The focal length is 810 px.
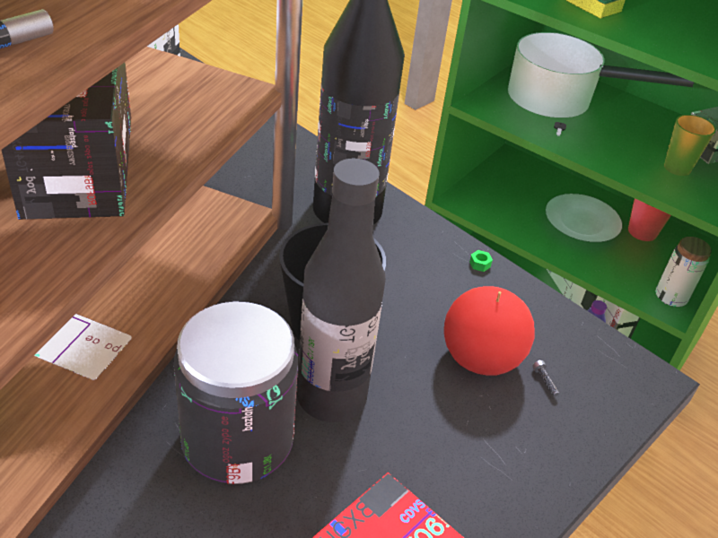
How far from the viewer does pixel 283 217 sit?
83.1 centimetres

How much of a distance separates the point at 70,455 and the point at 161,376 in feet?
0.35

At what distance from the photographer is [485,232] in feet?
5.50

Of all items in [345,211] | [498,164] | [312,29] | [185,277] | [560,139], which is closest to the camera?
[345,211]

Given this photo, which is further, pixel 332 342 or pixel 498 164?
pixel 498 164

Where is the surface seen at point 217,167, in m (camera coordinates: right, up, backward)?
(-0.115, 0.083, -0.661)

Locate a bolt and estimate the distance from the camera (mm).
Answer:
(540, 369), 720 mm

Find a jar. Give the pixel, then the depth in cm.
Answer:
(236,391), 54.1 cm

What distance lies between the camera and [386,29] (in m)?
0.72

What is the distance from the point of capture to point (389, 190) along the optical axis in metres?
0.91

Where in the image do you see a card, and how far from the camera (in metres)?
(83,347), 0.682 metres

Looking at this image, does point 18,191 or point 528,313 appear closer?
point 18,191

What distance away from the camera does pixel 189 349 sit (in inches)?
21.92

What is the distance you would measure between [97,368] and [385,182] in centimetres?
34.4

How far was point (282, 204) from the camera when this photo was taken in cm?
82.0

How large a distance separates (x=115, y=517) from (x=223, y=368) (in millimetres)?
146

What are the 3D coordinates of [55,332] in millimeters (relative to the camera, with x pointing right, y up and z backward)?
(-194, -40, -517)

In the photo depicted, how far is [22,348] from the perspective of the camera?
1.607 feet

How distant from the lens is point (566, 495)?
635 millimetres

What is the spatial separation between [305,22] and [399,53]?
7.333ft

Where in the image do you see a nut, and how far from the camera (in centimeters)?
[480,261], 81.8 centimeters
